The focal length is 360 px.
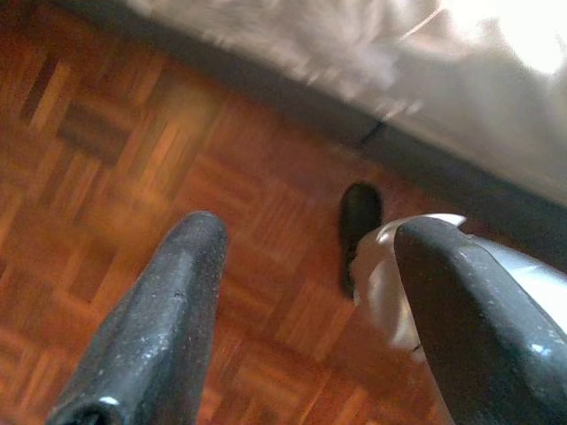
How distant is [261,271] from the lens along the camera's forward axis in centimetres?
70.2

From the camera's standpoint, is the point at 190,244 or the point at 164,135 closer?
the point at 190,244

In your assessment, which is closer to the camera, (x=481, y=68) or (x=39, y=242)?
(x=481, y=68)

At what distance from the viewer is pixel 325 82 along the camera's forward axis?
373 millimetres

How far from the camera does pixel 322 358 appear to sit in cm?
70.4

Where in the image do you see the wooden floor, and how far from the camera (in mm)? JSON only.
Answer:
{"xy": [134, 177], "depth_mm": 710}

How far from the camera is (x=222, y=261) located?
0.097m

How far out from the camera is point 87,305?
28.82 inches

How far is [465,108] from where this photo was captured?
11.13 inches

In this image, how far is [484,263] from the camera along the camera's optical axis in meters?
0.070

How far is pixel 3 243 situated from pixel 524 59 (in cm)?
90.9

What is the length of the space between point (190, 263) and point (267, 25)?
287mm

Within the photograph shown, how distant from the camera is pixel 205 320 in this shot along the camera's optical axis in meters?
0.074

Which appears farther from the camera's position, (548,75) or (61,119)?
(61,119)

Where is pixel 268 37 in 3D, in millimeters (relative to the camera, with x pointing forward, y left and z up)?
(326, 14, 159)

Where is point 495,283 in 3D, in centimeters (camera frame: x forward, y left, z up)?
(6.5, -3.9, -1.3)

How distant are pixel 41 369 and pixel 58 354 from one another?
51mm

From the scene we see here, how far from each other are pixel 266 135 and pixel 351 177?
0.180 m
